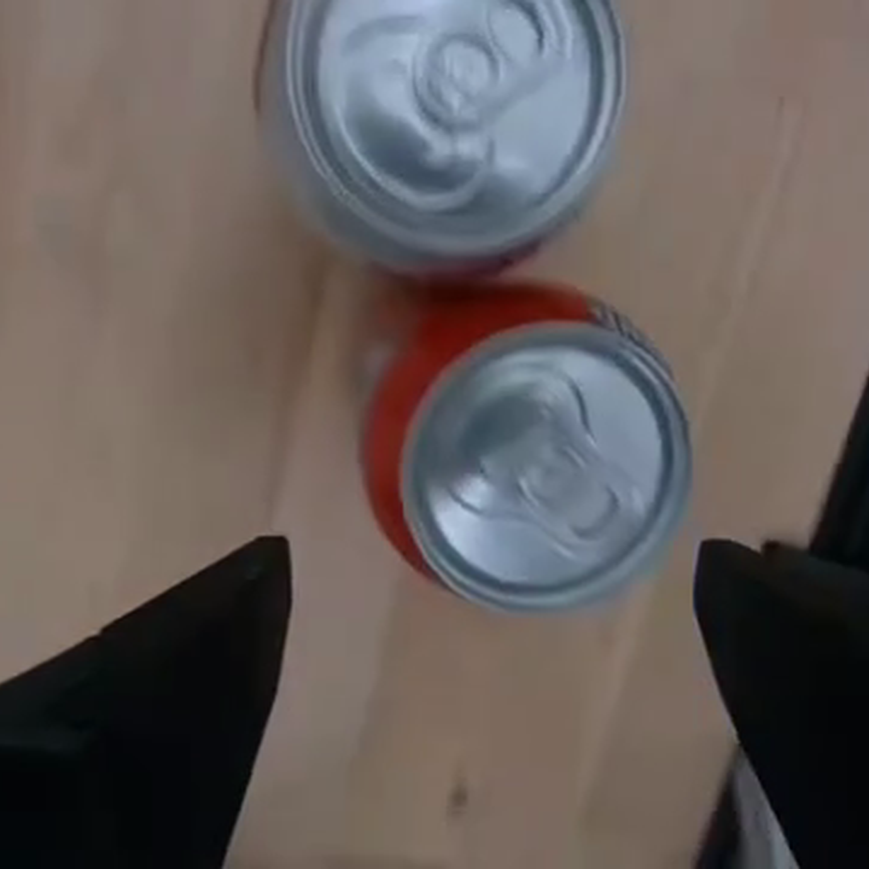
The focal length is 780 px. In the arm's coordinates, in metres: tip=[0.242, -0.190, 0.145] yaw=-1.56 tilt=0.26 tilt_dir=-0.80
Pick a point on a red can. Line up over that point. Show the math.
Red can: pixel (544, 471)
Going straight down, the gripper lands at: (453, 521)
Offset right in the picture ~ 0.016 m
Offset up in the picture ~ 0.009 m
Picture right, in the arm's axes = (cos(yaw), sin(yaw)) = (cos(-1.56), sin(-1.56)) = (0.011, -1.000)
Picture up, in the arm's axes = (-sin(yaw), cos(yaw)) = (1.000, 0.011)
Move = offset right * picture right + offset up * picture up = 0.016 * (0.011, -1.000) + 0.009 * (1.000, 0.011) = (0.009, -0.016) m
Goal = tip + move = (0.242, -0.190) + (0.009, -0.016) = (0.251, -0.206) m
Distance to move = sqrt(0.009**2 + (-0.016)**2) = 0.018 m
Lined up to begin with (within 0.02 m)? 0.018 < 0.02, so yes
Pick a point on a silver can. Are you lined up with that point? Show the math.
Silver can: pixel (447, 109)
Going straight down, the gripper lands at: (453, 521)
Offset right in the picture ~ -0.002 m
Offset up in the picture ~ 0.068 m
Picture right, in the arm's axes = (cos(yaw), sin(yaw)) = (cos(-1.56), sin(-1.56)) = (0.011, -1.000)
Picture up, in the arm's axes = (-sin(yaw), cos(yaw)) = (1.000, 0.011)
Move = offset right * picture right + offset up * picture up = -0.002 * (0.011, -1.000) + 0.068 * (1.000, 0.011) = (0.068, 0.003) m
Goal = tip + move = (0.242, -0.190) + (0.068, 0.003) = (0.310, -0.187) m
Distance to move = sqrt(0.068**2 + 0.003**2) = 0.068 m
Lined up (within 0.02 m)? 0.068 >= 0.02, so no
